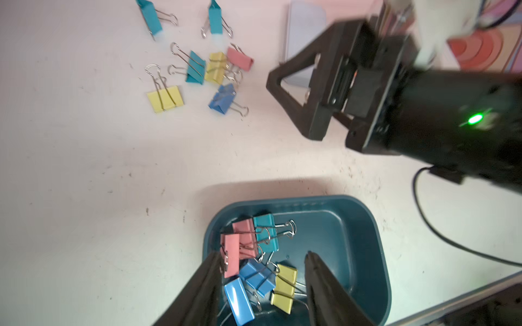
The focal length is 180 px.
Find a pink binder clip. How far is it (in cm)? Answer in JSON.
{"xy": [238, 58], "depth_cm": 36.8}
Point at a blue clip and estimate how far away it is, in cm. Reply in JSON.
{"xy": [234, 289], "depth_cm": 24.1}
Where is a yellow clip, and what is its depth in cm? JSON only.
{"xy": [173, 90], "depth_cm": 32.1}
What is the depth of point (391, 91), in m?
0.108
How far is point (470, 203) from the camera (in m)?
0.373
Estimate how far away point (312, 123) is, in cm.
11.6
